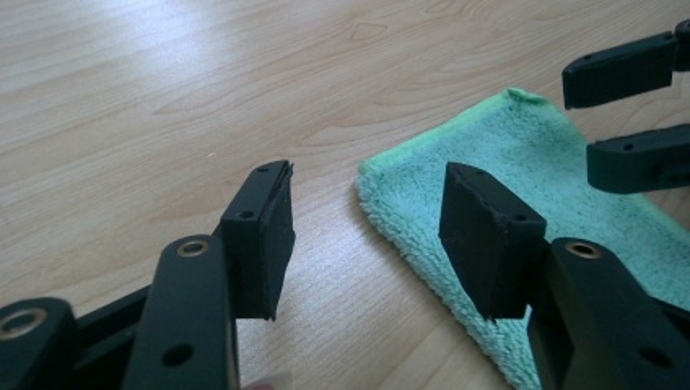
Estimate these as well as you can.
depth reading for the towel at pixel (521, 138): 18.7 cm.
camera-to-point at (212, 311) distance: 5.5 cm.
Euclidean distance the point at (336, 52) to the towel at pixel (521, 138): 11.9 cm.
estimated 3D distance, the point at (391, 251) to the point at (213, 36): 16.4 cm.
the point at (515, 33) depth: 25.7 cm.
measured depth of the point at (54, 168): 15.3 cm.
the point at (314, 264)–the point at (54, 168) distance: 12.1 cm.
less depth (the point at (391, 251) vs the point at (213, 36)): The point at (391, 251).
